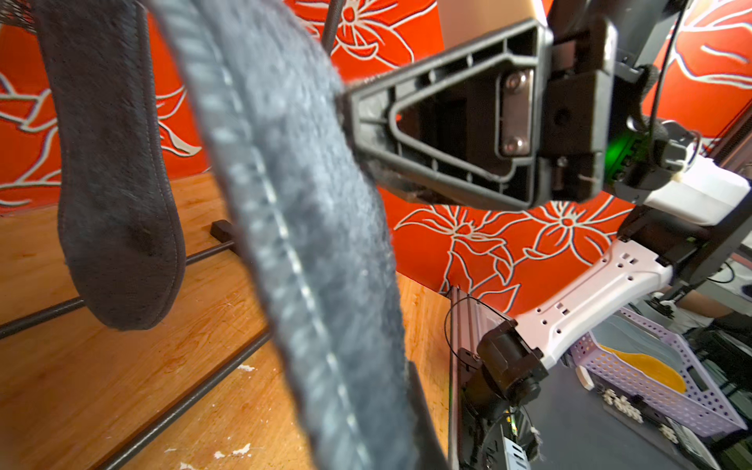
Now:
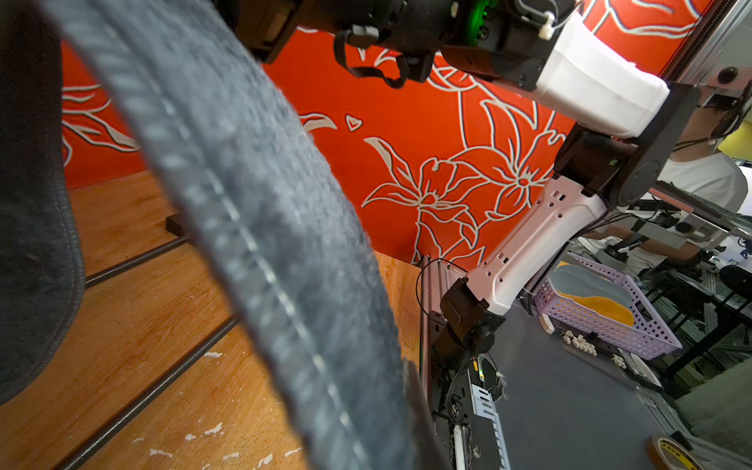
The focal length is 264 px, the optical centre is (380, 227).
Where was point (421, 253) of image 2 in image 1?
[450, 283]
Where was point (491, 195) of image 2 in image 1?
[531, 232]
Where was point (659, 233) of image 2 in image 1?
[722, 294]
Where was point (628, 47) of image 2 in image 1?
[693, 94]
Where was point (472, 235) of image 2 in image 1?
[506, 271]
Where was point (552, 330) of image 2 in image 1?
[591, 386]
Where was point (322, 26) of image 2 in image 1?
moved
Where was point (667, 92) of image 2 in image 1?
moved
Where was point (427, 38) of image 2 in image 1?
moved
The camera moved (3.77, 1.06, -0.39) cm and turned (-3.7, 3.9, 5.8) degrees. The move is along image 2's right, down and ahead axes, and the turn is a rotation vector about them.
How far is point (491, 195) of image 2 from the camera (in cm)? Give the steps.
Same point in image 1: (531, 232)
Lens distortion: small
Without the rotation = (531, 232) rotated by (3.7, -3.9, -5.8) degrees = (507, 201)
Parallax in x = 507 - 491 = 16 px
Pixels from centre = 507 - 380 = 127 px
Depth = (focal length × move right - pixels from centre × move ahead) / parallax = (264 × 3.77 - 127 × (-0.39)) / 16 = (995.28 - (-49.53)) / 16 = 1044.81 / 16 = 65.3 cm
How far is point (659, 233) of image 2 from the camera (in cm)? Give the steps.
Same point in image 1: (722, 294)
Lens distortion: small
Without the rotation = (722, 294) rotated by (3.7, -3.9, -5.8) degrees = (678, 241)
Parallax in x = 678 - 659 = 19 px
Pixels from centre = 678 - 380 = 298 px
Depth = (focal length × move right - pixels from centre × move ahead) / parallax = (264 × 3.77 - 298 × (-0.39)) / 19 = (995.28 - (-116.22)) / 19 = 1111.5 / 19 = 58.5 cm
